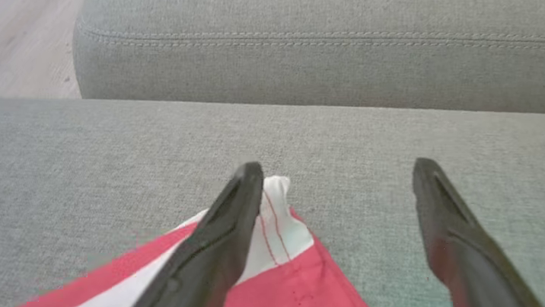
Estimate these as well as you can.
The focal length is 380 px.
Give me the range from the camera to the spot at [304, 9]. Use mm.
314 mm
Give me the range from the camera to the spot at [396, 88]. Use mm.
311 mm
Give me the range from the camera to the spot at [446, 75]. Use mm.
297 mm
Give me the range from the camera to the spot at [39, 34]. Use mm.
996 mm
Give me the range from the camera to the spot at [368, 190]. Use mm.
164 mm
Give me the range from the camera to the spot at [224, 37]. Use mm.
328 mm
